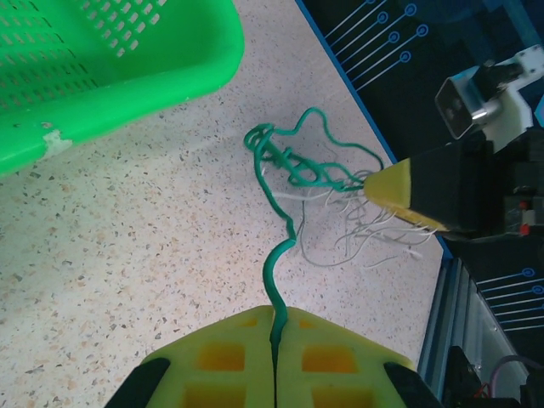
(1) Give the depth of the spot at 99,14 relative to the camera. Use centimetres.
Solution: 22 cm.
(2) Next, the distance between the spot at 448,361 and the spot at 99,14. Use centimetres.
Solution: 52 cm.
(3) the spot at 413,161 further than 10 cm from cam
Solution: Yep.
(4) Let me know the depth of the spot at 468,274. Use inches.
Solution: 24 in.
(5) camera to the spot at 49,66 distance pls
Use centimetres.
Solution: 20 cm.
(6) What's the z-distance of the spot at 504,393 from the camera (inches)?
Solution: 20 in.
